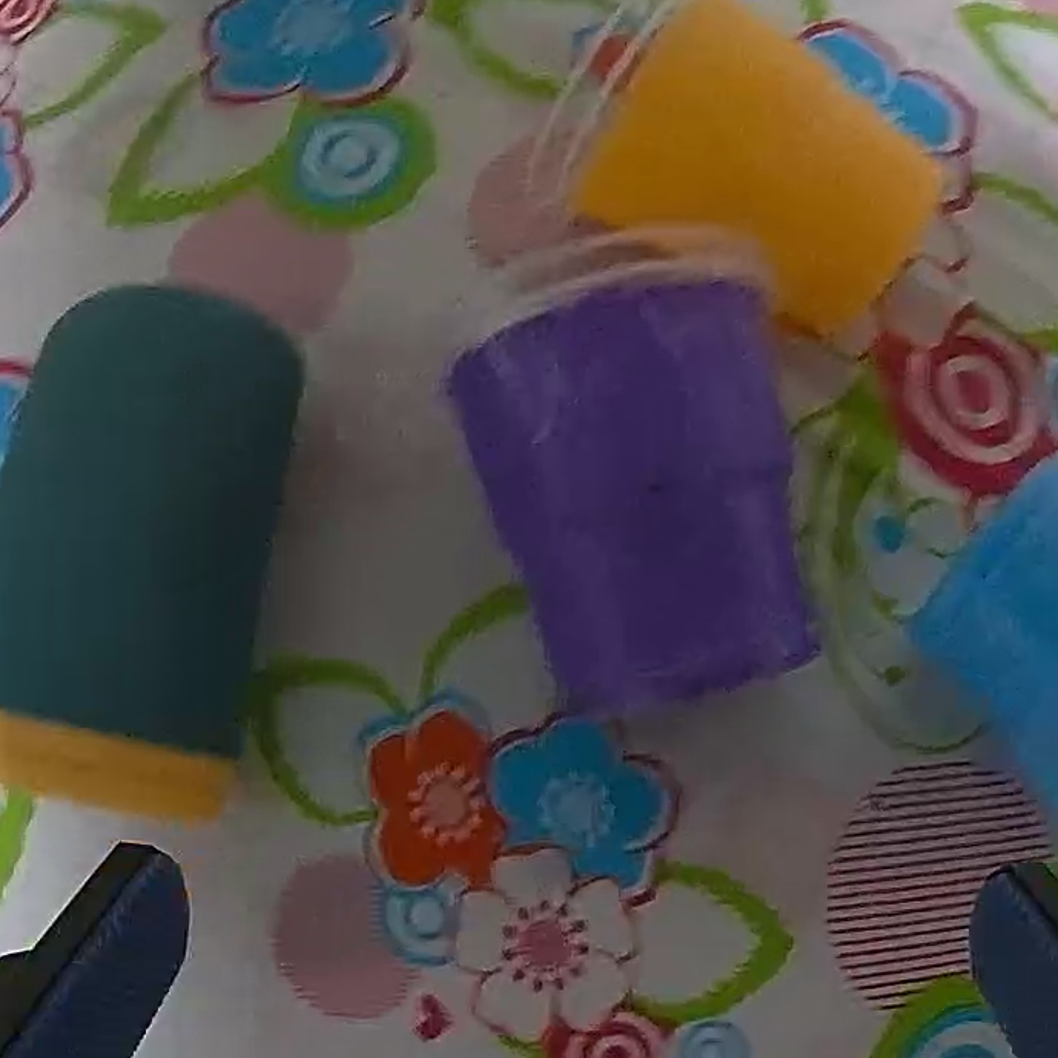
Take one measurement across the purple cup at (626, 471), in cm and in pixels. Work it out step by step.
Physical size ≈ 5.8 cm
Edges: (486, 497), (790, 442)
Apparent size = √((790 - 486)² + (497 - 442)²) = 309 px
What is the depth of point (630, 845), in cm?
20.4
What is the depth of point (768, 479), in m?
0.170
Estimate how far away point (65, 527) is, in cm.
16.5
